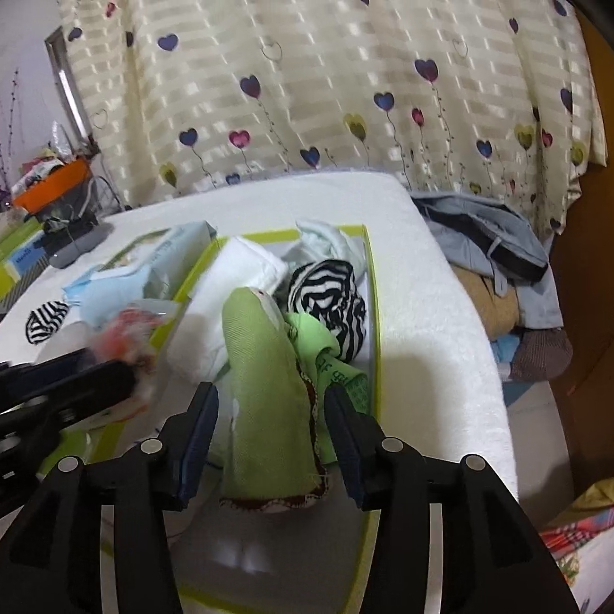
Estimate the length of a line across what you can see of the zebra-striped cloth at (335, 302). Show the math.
Actual size ≈ 6.1 cm
Opposite edges: (297, 268), (366, 331)
Size in the image = √((366 - 297)² + (331 - 268)²) = 93 px
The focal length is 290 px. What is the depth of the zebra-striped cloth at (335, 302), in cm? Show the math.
Distance from the camera = focal length · actual size / size in the image = 290 · 6.1 / 93 = 19.0 cm
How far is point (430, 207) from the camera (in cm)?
51.1
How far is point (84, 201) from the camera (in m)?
0.776
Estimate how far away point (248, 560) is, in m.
0.109
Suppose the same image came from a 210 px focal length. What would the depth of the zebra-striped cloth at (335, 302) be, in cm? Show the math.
Distance from the camera = focal length · actual size / size in the image = 210 · 6.1 / 93 = 13.8 cm
